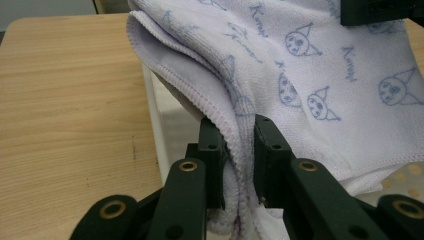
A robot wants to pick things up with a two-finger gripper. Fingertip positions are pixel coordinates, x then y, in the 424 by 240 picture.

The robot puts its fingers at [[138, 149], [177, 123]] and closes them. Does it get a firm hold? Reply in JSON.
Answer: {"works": true}

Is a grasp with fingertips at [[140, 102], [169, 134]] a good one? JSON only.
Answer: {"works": false, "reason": "finger_hits_object"}

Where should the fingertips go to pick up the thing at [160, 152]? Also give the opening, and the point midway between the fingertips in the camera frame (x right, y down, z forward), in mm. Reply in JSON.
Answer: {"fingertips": [[139, 137], [175, 131]], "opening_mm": 29, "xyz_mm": [-44, 12, 178]}

